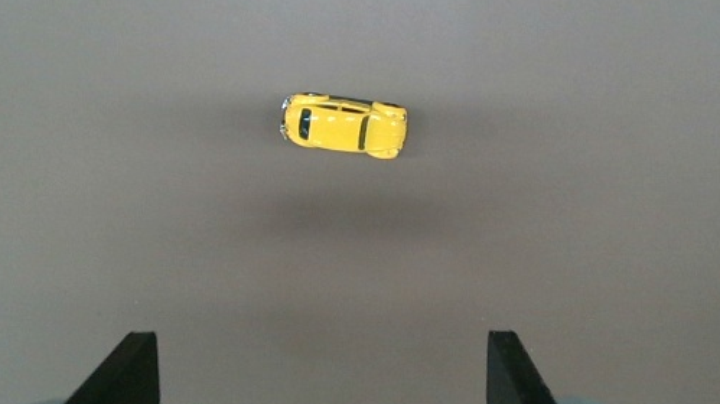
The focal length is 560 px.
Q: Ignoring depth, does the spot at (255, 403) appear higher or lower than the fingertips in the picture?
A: lower
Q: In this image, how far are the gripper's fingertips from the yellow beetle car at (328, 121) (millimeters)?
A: about 308 mm
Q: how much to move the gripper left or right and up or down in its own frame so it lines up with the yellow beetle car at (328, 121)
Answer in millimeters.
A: left: 16 mm, up: 44 mm
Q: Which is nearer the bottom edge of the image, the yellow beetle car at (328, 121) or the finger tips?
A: the finger tips
